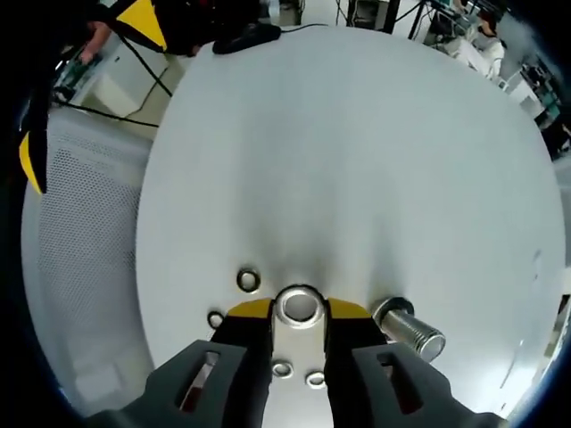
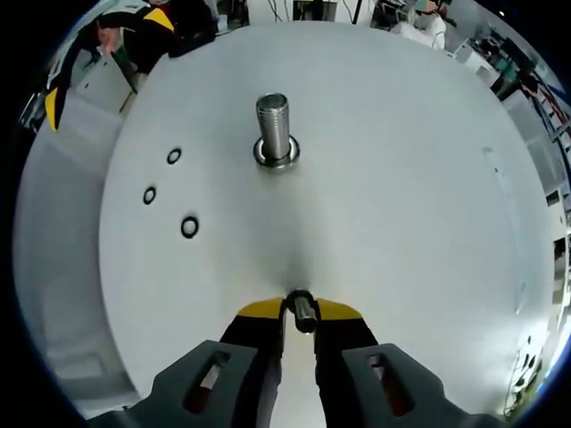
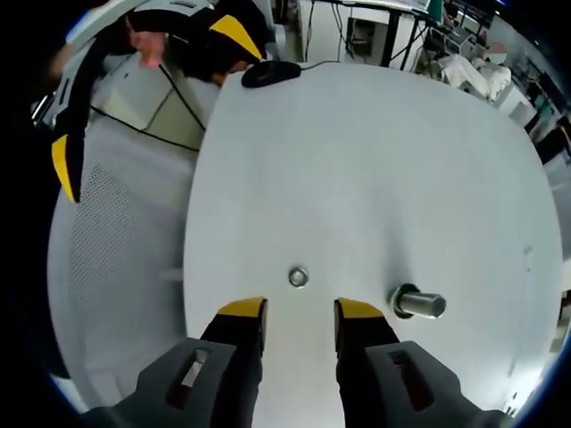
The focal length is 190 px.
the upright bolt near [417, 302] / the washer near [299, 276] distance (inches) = 4.3
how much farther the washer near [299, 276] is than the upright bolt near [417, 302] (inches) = 2.4
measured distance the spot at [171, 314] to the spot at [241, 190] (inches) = 6.8
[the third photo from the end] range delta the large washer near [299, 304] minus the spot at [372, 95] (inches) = -1.1
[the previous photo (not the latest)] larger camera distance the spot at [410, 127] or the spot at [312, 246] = spot at [410, 127]
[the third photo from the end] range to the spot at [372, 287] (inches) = 4.8
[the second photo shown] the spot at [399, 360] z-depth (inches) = 1.8
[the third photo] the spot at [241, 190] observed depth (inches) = 8.2
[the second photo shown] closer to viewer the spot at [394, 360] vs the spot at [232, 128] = spot at [394, 360]
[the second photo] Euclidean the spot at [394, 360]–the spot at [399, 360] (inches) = 0.1
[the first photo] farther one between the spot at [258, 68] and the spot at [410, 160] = spot at [258, 68]
